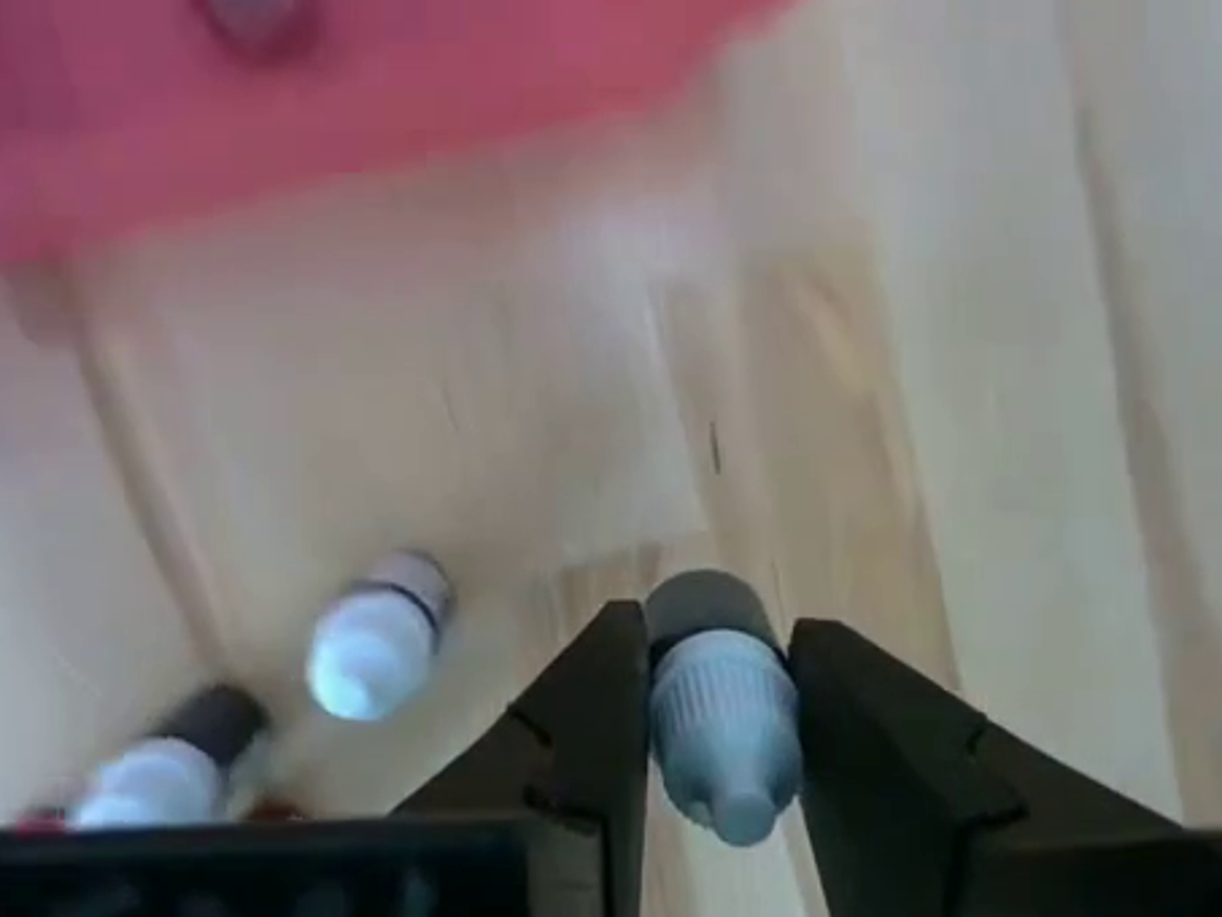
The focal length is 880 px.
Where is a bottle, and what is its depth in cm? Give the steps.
Pixel: (381, 624)
Edges: (342, 599), (424, 681)
Apparent size = sqrt((424 - 342)**2 + (681 - 599)**2) = 116 px
Actual size ~ 1.8 cm
Depth = focal length * actual size / apparent size = 880 * 1.8 / 116 = 13.7 cm
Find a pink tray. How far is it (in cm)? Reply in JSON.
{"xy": [9, 125], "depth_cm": 14.8}
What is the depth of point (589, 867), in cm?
5.6
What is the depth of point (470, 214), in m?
0.158
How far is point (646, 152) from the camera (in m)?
0.159
